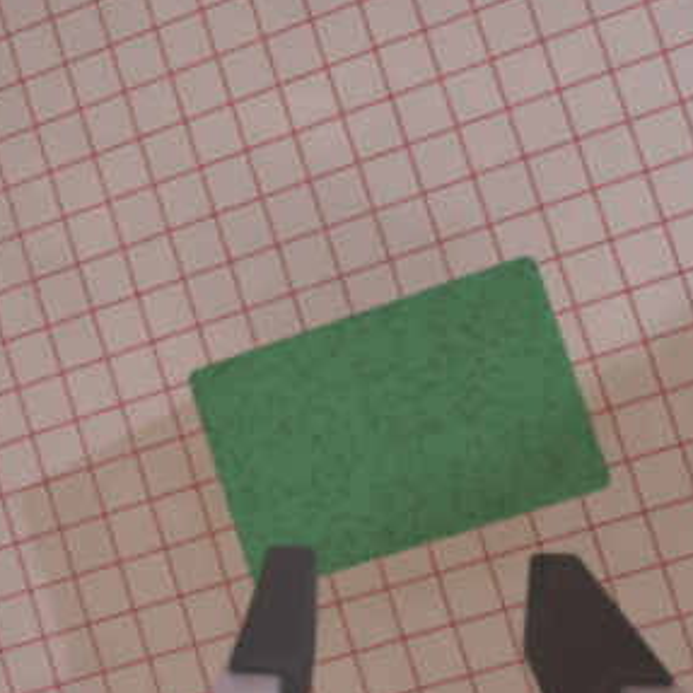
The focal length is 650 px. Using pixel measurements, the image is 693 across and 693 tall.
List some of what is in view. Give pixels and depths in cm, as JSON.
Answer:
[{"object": "sponge", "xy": [402, 423], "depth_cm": 15.0}]

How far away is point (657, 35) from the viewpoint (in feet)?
0.62

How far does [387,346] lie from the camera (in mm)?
152

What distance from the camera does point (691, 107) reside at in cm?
18.7

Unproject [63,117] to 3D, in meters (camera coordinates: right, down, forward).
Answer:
(-0.087, -0.070, 0.208)

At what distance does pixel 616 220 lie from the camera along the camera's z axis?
187 millimetres

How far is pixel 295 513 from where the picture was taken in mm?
151

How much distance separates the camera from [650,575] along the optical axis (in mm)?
177

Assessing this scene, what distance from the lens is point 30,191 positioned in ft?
0.68

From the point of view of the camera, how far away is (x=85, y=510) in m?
0.20

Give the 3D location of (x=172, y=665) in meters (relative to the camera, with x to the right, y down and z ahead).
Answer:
(-0.052, 0.096, 0.189)
